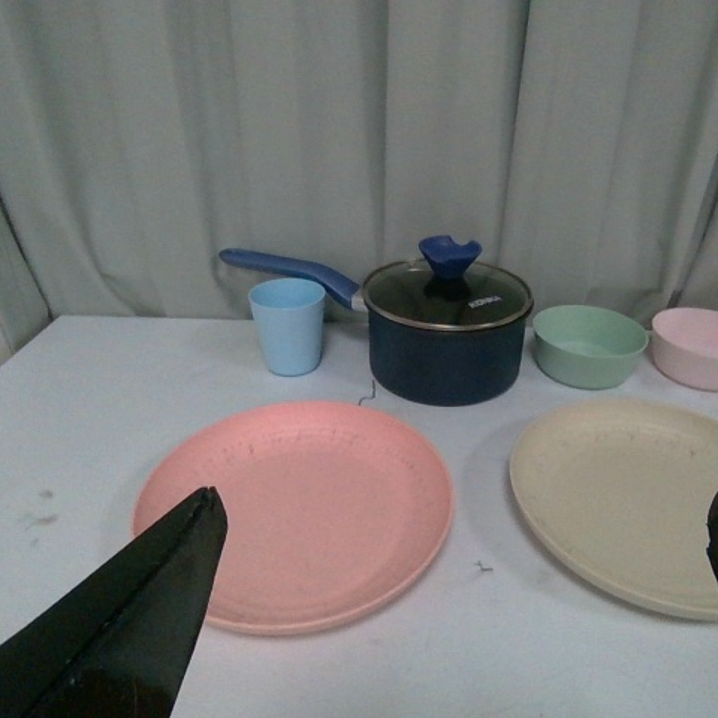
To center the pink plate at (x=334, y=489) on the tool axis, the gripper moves 6 cm to the left and 25 cm down.
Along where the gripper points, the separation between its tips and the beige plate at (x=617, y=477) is 30 cm.
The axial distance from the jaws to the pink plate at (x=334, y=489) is 28 cm.
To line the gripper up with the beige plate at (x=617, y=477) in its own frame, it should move 17 cm to the right and 25 cm down.
